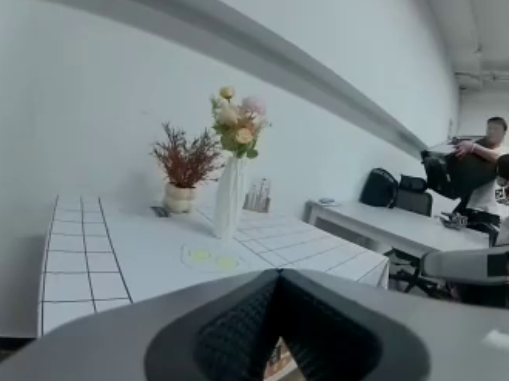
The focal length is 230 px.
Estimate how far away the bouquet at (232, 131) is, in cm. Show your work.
Physical size ≈ 12.7 cm
Edges: (225, 149), (245, 99)
Apparent size = √((245 - 225)² + (149 - 99)²) = 54 px
Distance from the camera = focal length × physical size / apparent size = 230 × 12.7 / 54 = 54.1 cm
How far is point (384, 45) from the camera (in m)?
1.53
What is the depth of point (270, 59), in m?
1.08
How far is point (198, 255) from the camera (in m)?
0.46
